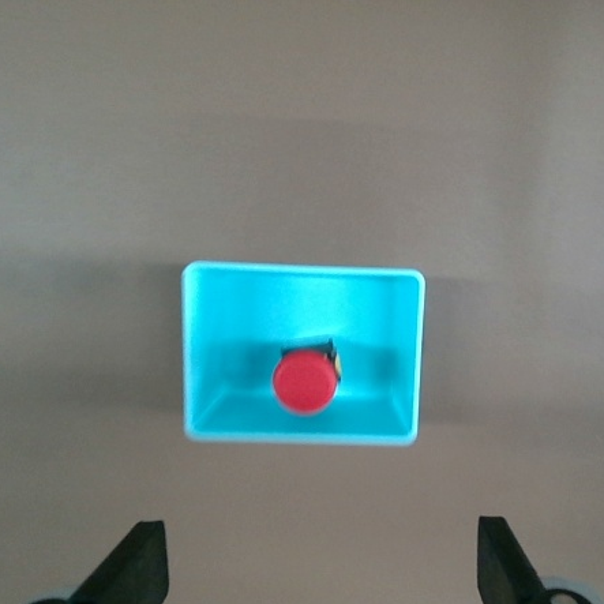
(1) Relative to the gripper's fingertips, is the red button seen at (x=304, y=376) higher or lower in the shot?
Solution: Higher
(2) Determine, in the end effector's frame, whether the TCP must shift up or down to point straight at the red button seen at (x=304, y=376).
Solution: Up
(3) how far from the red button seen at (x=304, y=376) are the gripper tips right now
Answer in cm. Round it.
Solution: About 15 centimeters
